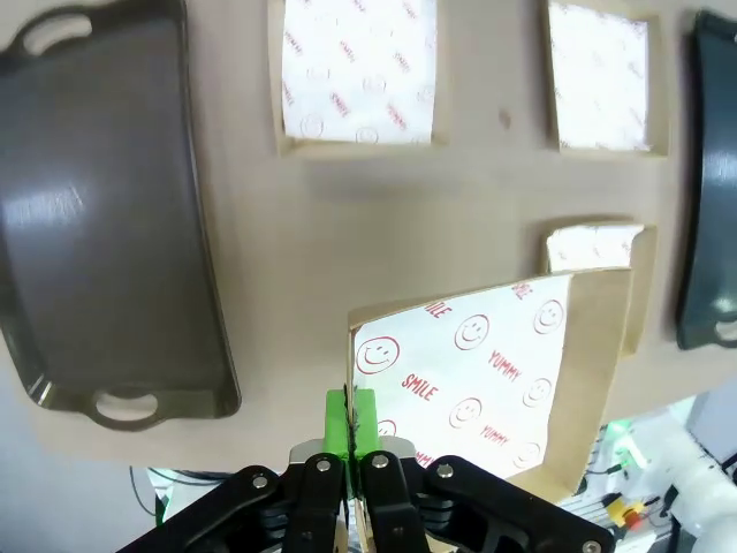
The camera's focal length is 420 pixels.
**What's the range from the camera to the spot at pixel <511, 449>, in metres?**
0.205

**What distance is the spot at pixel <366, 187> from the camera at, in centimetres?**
34.1

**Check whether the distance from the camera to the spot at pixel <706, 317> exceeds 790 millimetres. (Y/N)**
N

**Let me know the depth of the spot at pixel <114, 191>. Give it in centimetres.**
32.2

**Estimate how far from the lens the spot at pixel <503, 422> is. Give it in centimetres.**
19.3

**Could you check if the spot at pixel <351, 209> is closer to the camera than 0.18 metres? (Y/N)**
N

